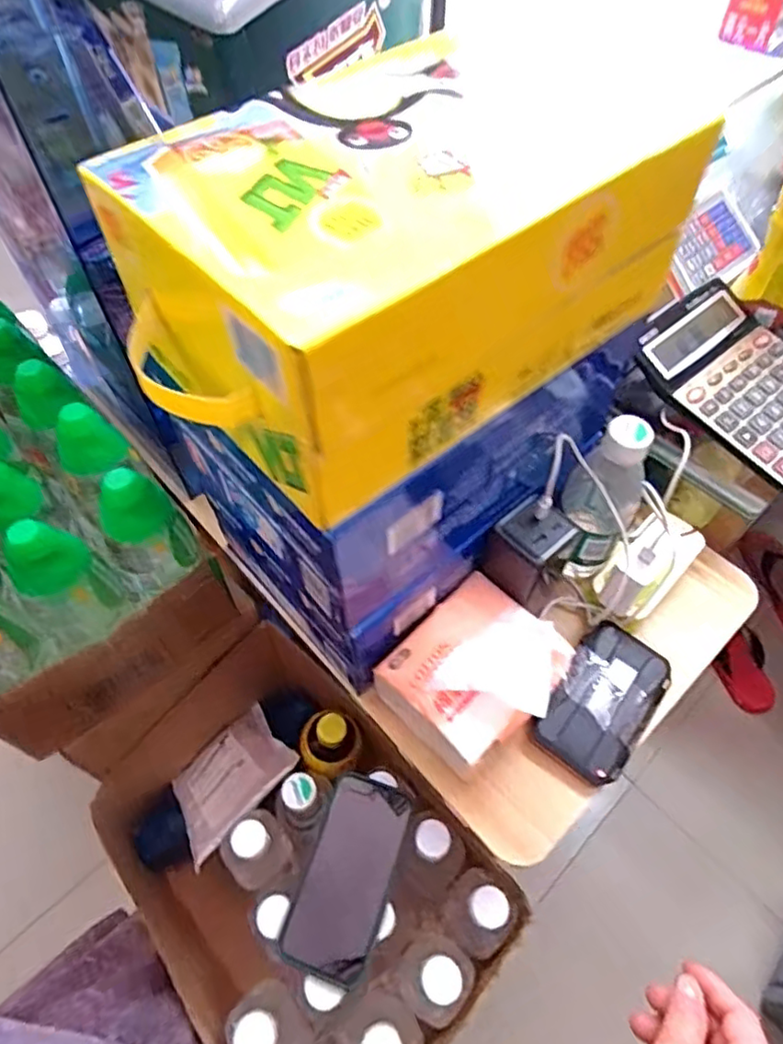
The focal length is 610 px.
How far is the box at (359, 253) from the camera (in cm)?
33.3
